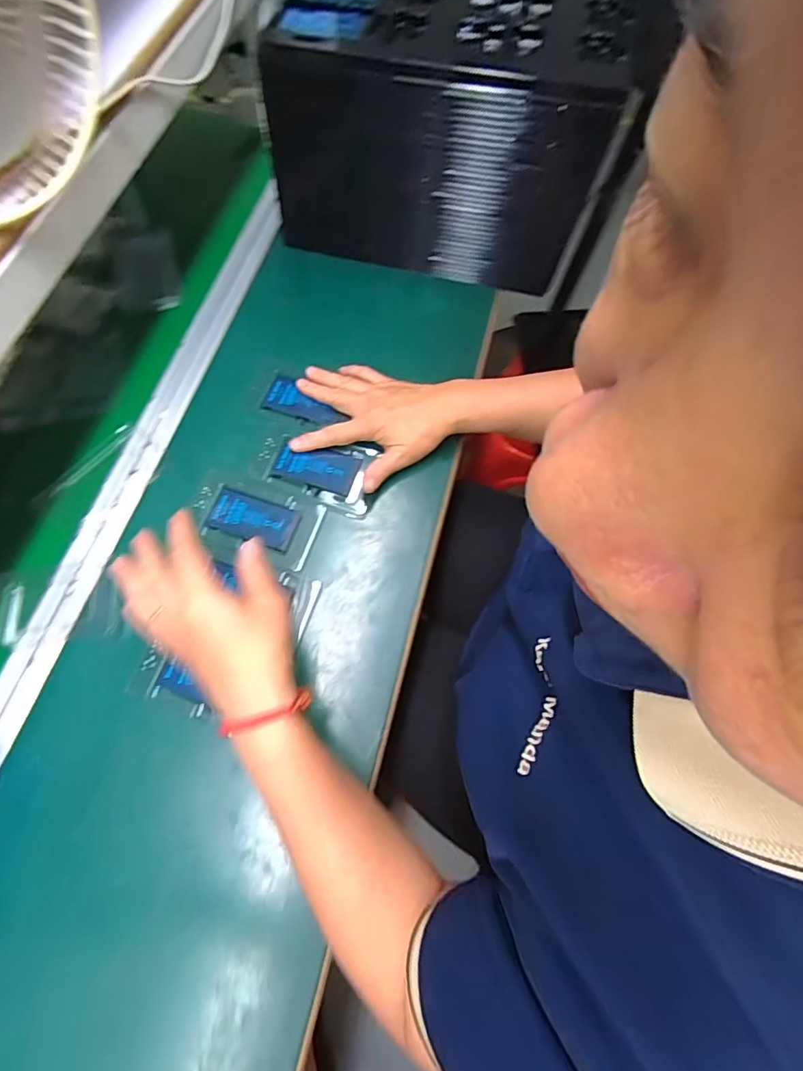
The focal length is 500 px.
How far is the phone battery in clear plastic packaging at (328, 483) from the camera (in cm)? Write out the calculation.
Endpoints: (269, 471), (363, 483)
True size ≈ 9.6 cm
Apparent size = √((363 − 269)² + (483 − 471)²) = 95 px
Distance = focal length × true size / apparent size = 500 × 9.6 / 95 = 50.5 cm
